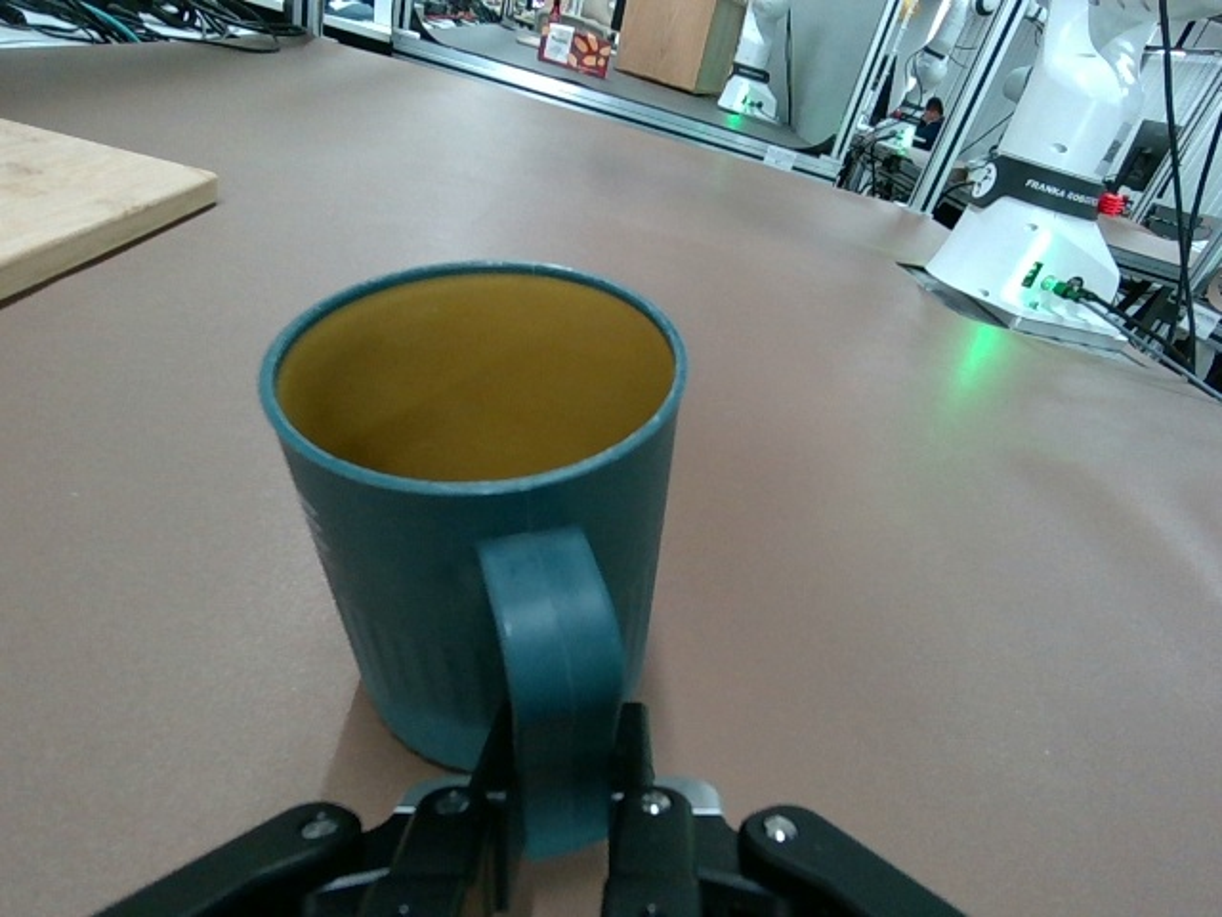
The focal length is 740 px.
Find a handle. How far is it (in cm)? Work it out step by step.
Pixel: (558, 625)
Opposite edges: (511, 699), (622, 681)
Span in the image = sqrt((622 - 511)**2 + (699 - 681)**2) = 112 px
True span ~ 1.8 cm
Distance from the camera = focal length * true span / span in the image = 740 * 1.8 / 112 = 11.9 cm
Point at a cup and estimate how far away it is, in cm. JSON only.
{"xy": [472, 415], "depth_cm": 19.2}
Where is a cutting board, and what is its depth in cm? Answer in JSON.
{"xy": [79, 199], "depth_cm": 37.6}
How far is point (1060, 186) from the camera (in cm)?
74.1
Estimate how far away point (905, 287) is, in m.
0.80
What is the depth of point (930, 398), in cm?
50.6
